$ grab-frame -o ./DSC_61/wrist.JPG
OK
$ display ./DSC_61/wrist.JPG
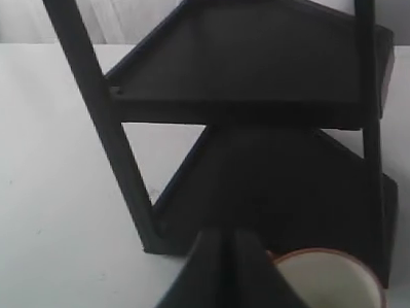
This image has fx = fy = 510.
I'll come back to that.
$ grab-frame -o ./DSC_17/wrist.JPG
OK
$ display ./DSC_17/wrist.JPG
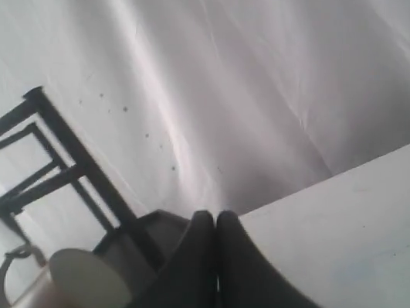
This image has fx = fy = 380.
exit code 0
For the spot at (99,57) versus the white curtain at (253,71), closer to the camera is the white curtain at (253,71).
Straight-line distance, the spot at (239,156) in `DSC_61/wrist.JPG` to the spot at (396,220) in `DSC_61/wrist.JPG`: 192 millimetres.
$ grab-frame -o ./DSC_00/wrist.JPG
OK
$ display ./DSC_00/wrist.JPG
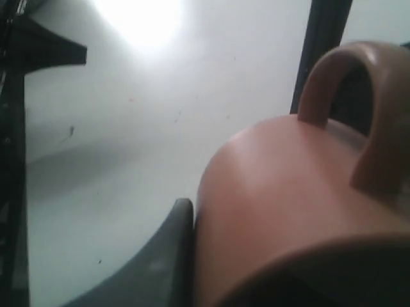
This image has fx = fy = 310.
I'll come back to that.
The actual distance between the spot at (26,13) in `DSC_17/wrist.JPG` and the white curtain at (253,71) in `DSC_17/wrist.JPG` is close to 605 millimetres.
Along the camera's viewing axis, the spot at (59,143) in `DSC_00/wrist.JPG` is 460 millimetres out.
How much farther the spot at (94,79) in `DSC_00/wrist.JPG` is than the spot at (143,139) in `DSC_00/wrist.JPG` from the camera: 95 millimetres.
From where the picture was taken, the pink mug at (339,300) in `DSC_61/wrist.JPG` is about 339 millimetres away.
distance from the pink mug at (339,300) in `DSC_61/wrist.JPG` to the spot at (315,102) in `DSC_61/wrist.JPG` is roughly 132 millimetres
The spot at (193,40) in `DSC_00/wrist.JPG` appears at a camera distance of 579 millimetres.
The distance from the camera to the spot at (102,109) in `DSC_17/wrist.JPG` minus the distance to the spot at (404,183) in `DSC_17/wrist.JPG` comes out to 361 millimetres.
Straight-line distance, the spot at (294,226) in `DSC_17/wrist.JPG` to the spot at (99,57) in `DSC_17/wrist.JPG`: 615 millimetres.
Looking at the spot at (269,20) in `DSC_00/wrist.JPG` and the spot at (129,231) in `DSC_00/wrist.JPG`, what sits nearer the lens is the spot at (129,231) in `DSC_00/wrist.JPG`.
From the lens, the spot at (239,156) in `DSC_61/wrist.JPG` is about 586 millimetres away.
